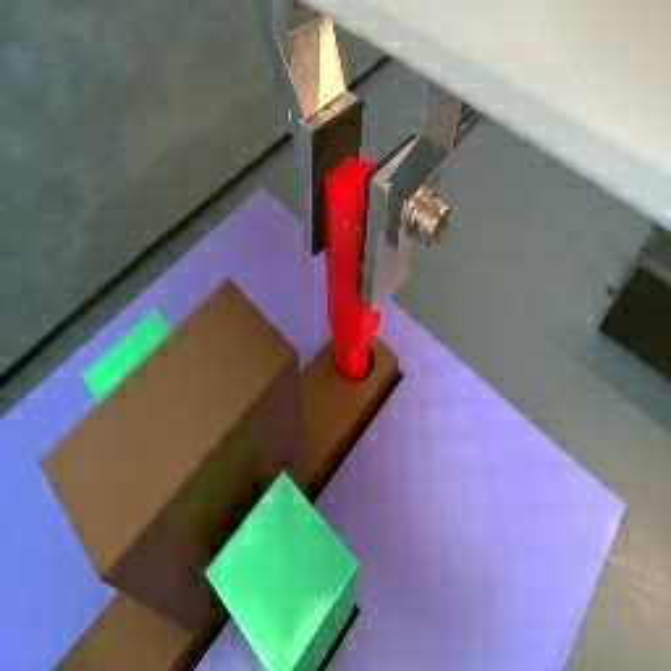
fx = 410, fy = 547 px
Is the surface at x=127, y=221 or is the surface at x=260, y=378 the farther one from the camera?
=> the surface at x=127, y=221
Quick sanity check: the surface at x=119, y=48 more than 160mm out from the camera?
=> yes
How far back from the surface at x=596, y=134 is the surface at x=488, y=475 along the optical axis (millimetres)?
=> around 118mm
Camera distance of the surface at x=517, y=242 (millimetres)?
=> around 310mm
